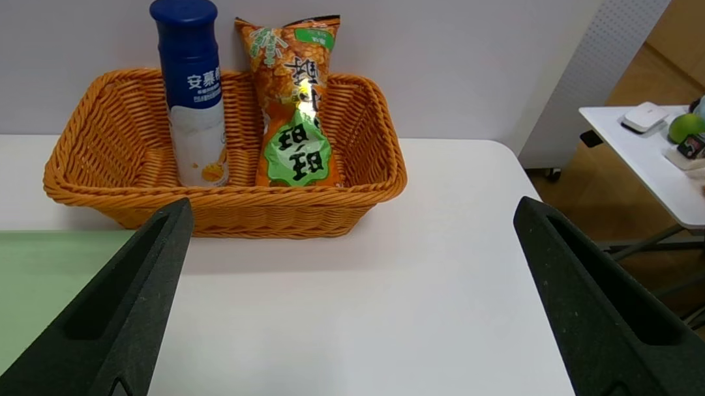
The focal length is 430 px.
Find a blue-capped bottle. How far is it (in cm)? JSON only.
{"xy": [183, 14], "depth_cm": 30.5}
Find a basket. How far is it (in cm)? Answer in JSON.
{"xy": [111, 167], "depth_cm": 41.2}
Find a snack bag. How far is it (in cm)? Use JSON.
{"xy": [287, 49], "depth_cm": 38.6}
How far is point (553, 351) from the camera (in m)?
0.352
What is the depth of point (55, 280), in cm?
36.4
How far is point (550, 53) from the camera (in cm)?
46.8
